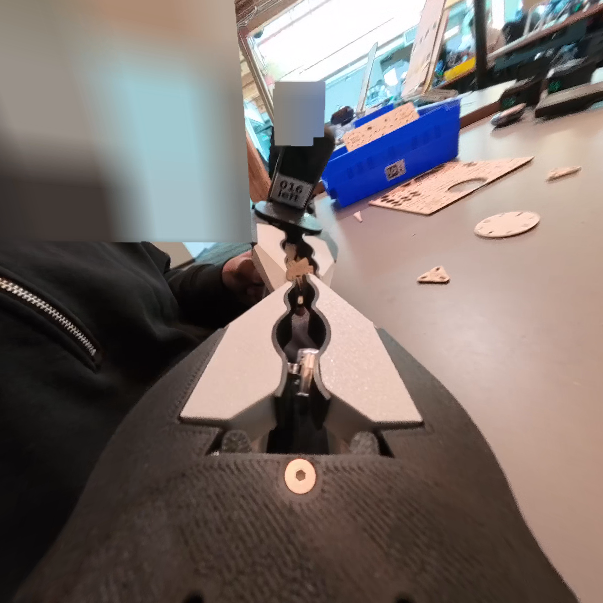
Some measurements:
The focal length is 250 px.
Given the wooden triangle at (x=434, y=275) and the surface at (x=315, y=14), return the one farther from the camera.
surface at (x=315, y=14)
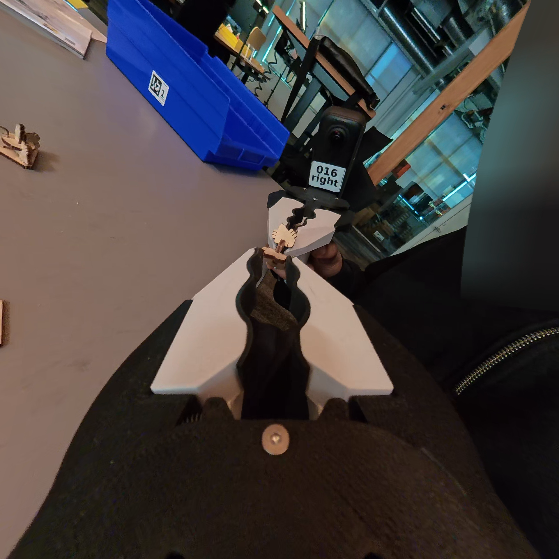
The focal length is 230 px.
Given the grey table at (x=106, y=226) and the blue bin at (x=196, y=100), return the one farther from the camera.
blue bin
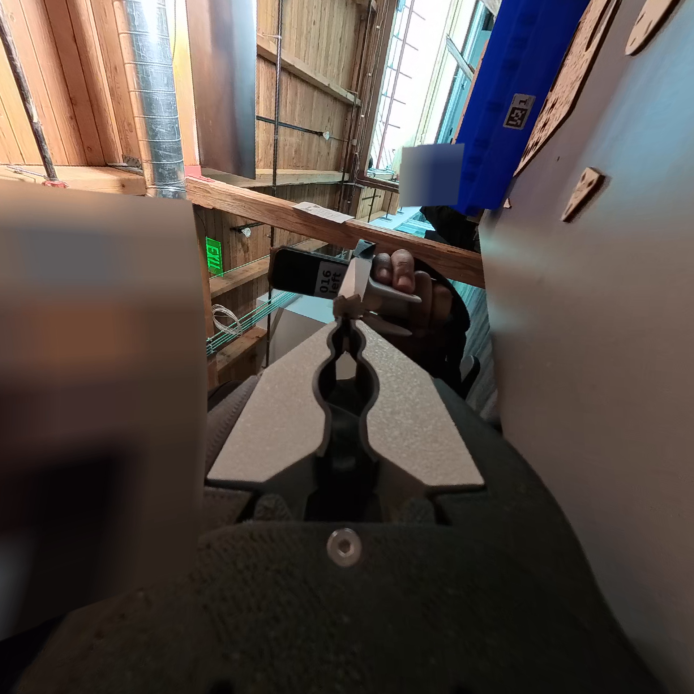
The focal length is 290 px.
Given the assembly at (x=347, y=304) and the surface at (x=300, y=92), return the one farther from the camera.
surface at (x=300, y=92)
